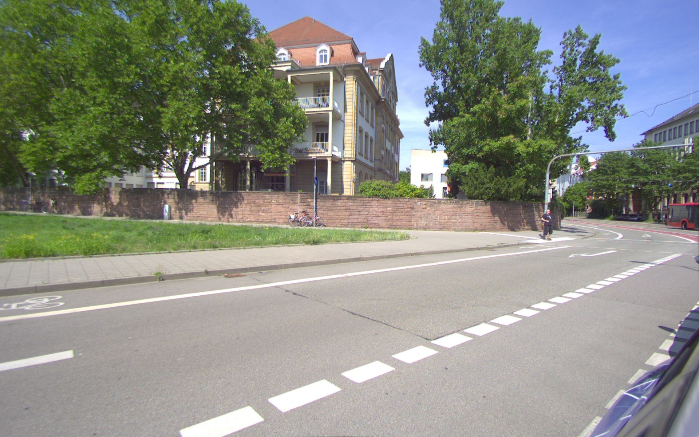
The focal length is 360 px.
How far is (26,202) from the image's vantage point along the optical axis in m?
33.8

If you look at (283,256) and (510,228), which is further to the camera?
(510,228)

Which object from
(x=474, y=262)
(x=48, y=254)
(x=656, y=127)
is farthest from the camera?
(x=656, y=127)

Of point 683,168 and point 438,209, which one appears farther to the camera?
point 683,168

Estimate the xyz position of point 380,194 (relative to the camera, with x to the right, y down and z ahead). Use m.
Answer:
(2.49, -1.32, 25.25)

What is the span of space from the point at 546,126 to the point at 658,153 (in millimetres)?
53462

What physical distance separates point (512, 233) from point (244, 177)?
26.2 meters

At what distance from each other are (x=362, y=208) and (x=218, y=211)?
1075cm

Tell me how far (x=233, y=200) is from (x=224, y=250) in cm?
1580

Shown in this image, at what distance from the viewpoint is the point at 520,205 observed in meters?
29.0

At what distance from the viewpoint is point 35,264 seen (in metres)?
8.15

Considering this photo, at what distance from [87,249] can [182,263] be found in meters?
2.68

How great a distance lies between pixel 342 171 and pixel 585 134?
21092mm

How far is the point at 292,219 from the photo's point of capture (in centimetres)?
2455

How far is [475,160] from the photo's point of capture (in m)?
29.2

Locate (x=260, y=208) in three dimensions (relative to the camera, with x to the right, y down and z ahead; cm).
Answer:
(-608, -44, 2593)

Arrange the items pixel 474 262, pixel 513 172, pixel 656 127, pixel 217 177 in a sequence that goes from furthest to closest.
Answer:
pixel 656 127 → pixel 217 177 → pixel 513 172 → pixel 474 262

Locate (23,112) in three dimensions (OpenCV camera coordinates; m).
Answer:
(-30.53, -9.27, 34.31)

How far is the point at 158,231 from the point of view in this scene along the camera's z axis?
49.5 ft

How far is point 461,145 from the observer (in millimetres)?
29575

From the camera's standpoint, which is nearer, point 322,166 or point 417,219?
point 417,219

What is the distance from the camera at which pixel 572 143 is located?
1087 inches

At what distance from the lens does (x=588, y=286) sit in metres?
7.74
